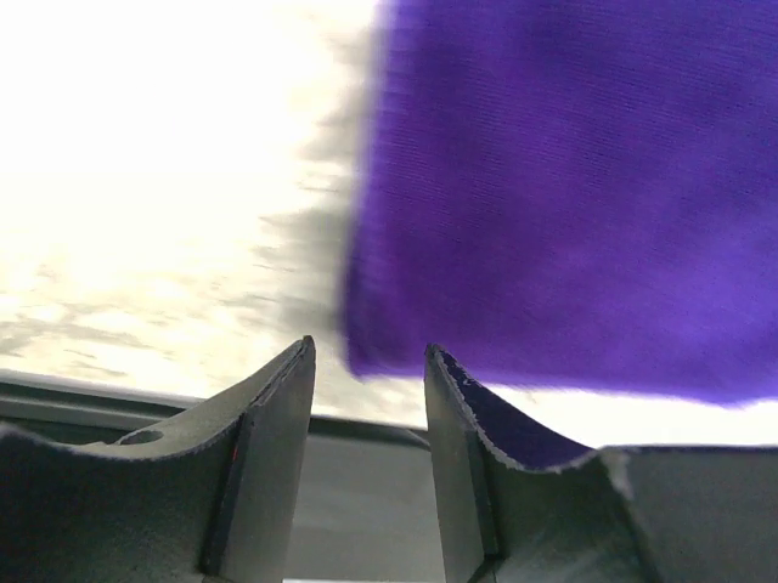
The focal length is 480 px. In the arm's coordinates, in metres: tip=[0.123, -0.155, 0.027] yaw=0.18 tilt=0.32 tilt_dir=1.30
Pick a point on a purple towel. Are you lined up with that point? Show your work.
Purple towel: at (568, 218)
Where the gripper would land: (362, 309)
Gap right in the picture ≈ 0.064 m
Gap up in the picture ≈ 0.035 m
Picture right, in the arm's axes = (cos(yaw), sin(yaw)) = (cos(0.18), sin(0.18)) = (0.984, 0.179)
Picture up, in the arm's axes = (-sin(yaw), cos(yaw)) = (-0.179, 0.984)
Move = gap right × picture right + gap up × picture up = 0.064 × (0.984, 0.179) + 0.035 × (-0.179, 0.984) = (0.057, 0.046) m
Target = tip + move = (0.123, -0.155) + (0.057, 0.046) = (0.180, -0.109) m
Length of the move = √(0.057² + 0.046²) = 0.073 m
Lined up (within 0.02 m)? 0.073 ≥ 0.02, so no
